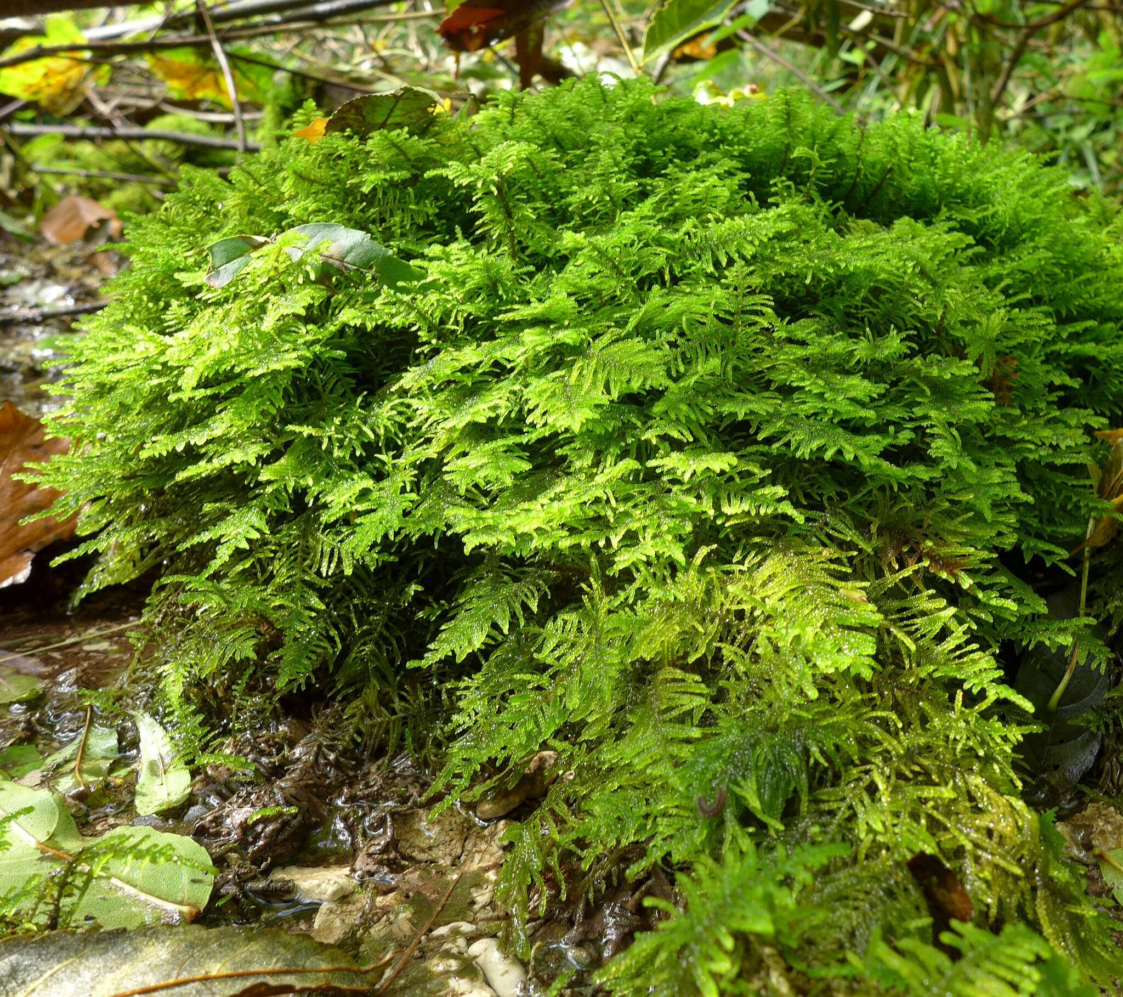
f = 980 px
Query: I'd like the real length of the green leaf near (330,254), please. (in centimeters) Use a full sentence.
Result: The longest visible dimension of the green leaf near (330,254) is 4.9 cm.
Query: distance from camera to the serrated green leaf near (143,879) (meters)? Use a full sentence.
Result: Relative to the camera, the serrated green leaf near (143,879) sits at a depth of 0.179 m.
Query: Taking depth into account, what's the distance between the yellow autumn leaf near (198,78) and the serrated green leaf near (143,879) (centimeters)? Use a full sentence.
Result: In the real scene, the yellow autumn leaf near (198,78) and the serrated green leaf near (143,879) are separated by 36.4 cm, point to point.
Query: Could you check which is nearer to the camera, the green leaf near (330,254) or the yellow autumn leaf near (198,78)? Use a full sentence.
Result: Looking at the green leaf near (330,254) and the yellow autumn leaf near (198,78), what sits nearer the lens is the green leaf.
